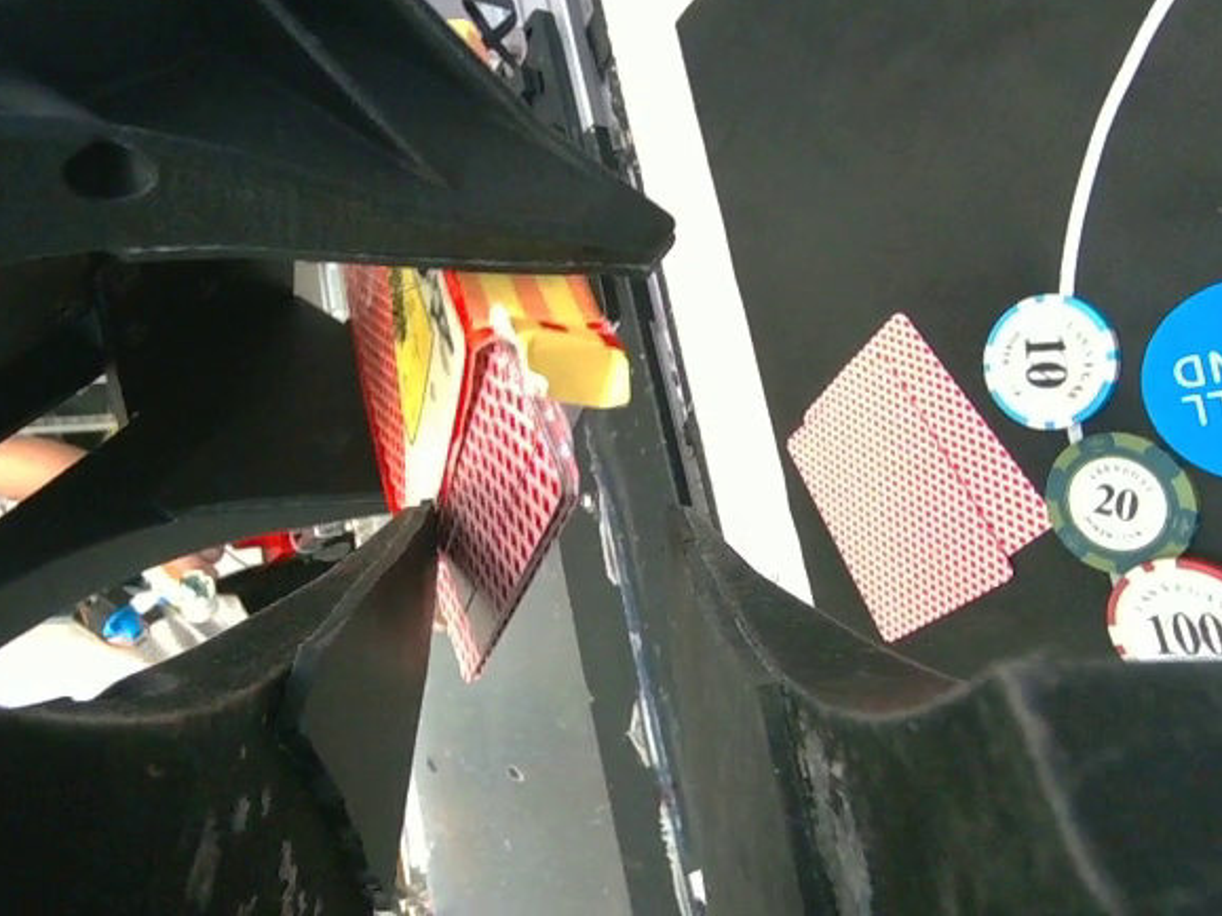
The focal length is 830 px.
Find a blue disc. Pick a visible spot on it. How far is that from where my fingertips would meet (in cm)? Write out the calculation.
Where the fingertips would meet: pixel (556, 524), depth ≈ 14.9 cm
Blue disc: pixel (1199, 372), depth ≈ 20.9 cm
Ahead = object depth − fingertip depth = 20.9 − 14.9 = 6.0 cm
Right of the fingertips ≈ 16.2 cm
Down from the fingertips ≈ -3.0 cm
Total distance = √(ahead² + right² + down²) = √(6.0² + 16.2² + (-3.0)²) = 17.5 cm
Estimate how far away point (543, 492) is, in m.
0.110
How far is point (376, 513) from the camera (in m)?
0.173
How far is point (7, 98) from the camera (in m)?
0.094
